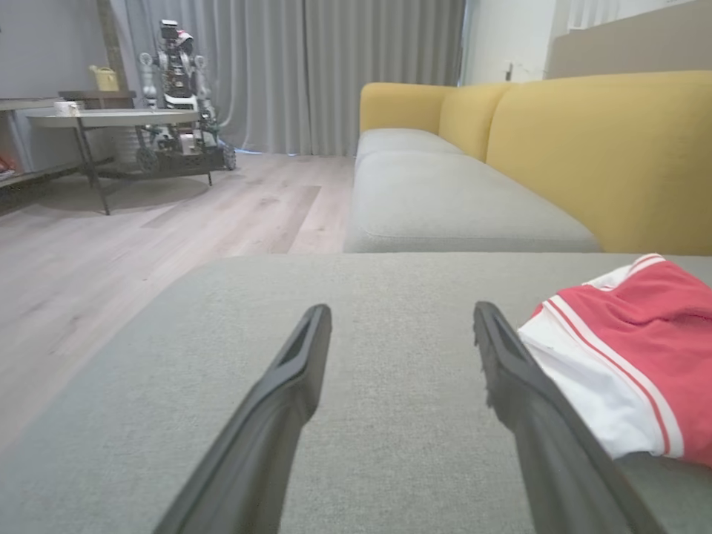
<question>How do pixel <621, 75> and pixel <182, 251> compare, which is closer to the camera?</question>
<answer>pixel <621, 75></answer>
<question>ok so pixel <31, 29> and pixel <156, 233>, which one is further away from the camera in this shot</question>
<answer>pixel <31, 29></answer>
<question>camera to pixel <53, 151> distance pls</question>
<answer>Roughly 2.24 meters from the viewpoint.</answer>
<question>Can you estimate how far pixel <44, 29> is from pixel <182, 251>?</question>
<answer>That's roughly 2.29 meters.</answer>
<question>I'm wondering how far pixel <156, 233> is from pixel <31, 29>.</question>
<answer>Around 1.95 meters, point to point.</answer>
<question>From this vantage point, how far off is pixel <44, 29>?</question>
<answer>The depth is 2.58 meters.</answer>
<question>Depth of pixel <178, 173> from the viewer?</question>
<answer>Pixel <178, 173> sits about 2.58 meters away.</answer>
